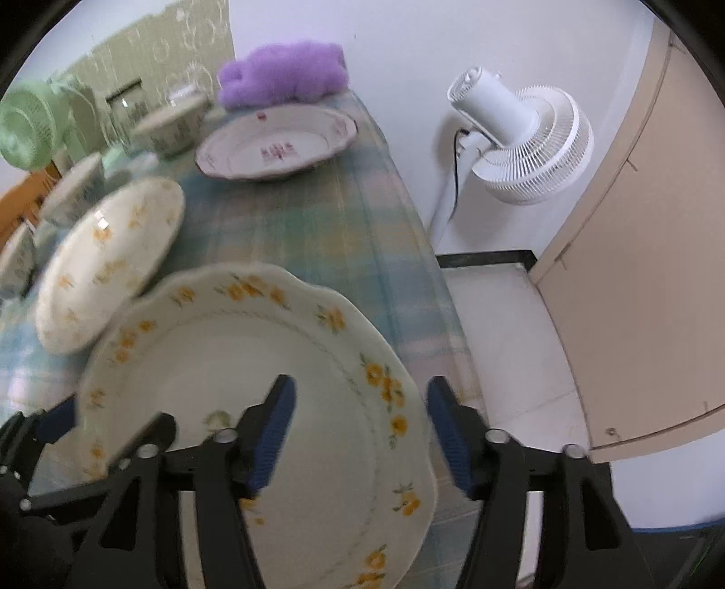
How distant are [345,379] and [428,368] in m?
0.053

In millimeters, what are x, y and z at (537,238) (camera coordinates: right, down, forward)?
(747, -304, 983)

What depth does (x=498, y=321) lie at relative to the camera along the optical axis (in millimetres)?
1013

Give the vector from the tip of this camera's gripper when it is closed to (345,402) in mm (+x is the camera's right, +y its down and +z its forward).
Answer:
(-9, 11, 11)

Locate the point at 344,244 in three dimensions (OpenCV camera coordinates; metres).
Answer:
(-0.012, -0.050, 0.209)

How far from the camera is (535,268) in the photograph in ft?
3.486

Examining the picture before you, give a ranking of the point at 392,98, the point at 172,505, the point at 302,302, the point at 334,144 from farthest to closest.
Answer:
the point at 392,98 > the point at 334,144 > the point at 302,302 > the point at 172,505

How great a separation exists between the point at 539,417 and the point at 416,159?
96.3 centimetres

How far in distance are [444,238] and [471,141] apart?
538mm

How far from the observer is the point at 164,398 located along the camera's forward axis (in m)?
0.140

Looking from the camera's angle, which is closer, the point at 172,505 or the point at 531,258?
the point at 172,505

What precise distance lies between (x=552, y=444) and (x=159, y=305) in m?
1.164

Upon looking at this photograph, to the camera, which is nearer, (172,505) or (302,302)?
(172,505)

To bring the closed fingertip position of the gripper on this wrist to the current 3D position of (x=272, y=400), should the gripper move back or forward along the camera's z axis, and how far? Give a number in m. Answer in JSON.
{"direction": "back", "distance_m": 0.034}

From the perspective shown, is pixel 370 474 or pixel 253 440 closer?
pixel 253 440

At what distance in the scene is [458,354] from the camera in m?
0.169

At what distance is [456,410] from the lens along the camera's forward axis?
3.47 inches

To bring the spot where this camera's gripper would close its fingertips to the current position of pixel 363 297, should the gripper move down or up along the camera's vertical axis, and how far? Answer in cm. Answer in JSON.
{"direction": "up", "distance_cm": 4.5}

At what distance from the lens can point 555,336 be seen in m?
0.978

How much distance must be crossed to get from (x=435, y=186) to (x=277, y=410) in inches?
30.76

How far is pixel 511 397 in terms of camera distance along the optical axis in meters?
0.871

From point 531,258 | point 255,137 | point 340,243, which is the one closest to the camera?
point 340,243

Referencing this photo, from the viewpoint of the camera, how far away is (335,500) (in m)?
0.117

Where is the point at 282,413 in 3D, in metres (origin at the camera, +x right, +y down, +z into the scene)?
(-0.029, 0.038, 0.095)

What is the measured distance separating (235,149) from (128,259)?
179mm

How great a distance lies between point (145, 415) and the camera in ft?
0.430

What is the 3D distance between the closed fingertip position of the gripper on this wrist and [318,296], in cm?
5.0
